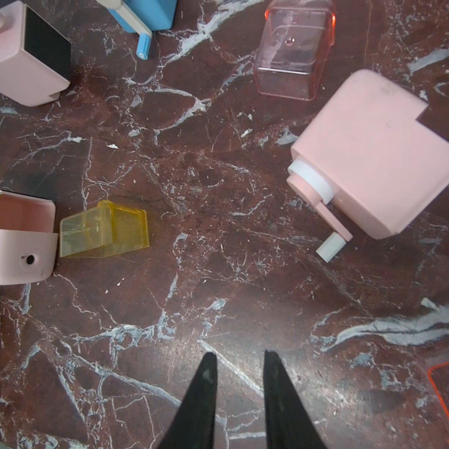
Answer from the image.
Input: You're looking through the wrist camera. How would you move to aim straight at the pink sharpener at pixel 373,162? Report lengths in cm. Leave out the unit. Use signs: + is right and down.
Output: [+7.3, -5.3]
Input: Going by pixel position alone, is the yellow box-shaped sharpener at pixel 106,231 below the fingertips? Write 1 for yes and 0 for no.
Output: 0
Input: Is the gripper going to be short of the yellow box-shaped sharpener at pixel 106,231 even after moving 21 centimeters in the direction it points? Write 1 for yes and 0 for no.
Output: 0
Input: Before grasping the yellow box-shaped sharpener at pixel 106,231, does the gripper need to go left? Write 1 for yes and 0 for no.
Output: 1
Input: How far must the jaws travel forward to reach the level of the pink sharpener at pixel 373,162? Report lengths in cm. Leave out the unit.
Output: 7.5
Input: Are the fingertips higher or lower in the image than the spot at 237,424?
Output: higher
